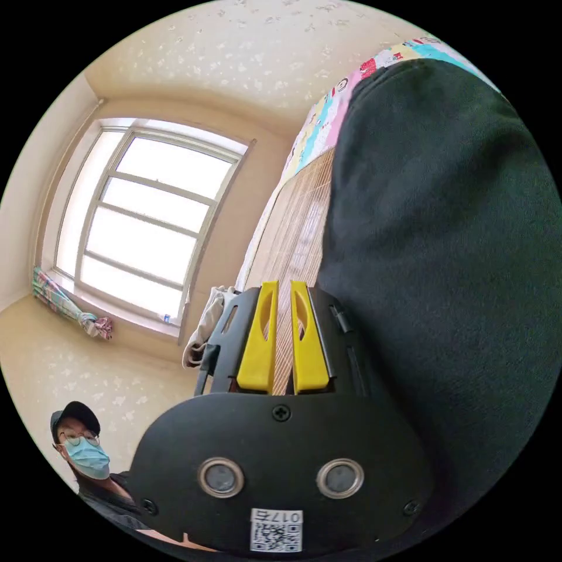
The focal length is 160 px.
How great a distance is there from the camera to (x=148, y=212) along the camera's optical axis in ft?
3.154

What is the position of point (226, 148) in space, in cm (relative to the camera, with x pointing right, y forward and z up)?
(-44.1, 98.7, 111.4)

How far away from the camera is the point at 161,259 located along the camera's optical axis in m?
1.079

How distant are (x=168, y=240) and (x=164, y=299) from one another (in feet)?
1.572

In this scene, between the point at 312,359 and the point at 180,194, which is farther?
the point at 180,194

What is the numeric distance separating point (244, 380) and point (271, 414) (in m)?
0.020

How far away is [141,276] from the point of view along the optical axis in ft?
3.394

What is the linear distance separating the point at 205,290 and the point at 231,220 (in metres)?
0.526

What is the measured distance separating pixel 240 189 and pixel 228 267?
56.1 centimetres

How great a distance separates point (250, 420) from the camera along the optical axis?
4.1 cm

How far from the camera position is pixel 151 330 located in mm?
1033

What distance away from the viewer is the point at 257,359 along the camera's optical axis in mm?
67

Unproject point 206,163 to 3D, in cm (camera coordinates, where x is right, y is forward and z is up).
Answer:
(-61.2, 102.7, 101.0)

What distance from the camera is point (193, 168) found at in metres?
1.004

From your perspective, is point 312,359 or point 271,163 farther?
point 271,163

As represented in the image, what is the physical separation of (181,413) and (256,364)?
0.036 metres

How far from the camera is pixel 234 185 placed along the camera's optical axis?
0.985 meters

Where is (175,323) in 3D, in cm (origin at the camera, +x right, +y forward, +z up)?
(-84.8, 113.6, -29.3)

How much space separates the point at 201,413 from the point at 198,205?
1.385 meters

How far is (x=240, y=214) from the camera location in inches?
40.79

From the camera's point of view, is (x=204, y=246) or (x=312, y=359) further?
(x=204, y=246)
